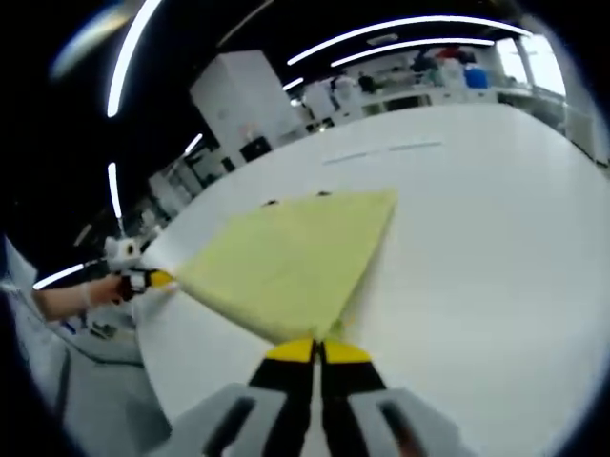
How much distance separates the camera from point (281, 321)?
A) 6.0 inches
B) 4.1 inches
A)

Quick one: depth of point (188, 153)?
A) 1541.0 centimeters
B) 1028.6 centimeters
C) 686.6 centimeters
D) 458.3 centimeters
D)

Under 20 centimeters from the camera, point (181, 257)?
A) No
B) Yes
A)

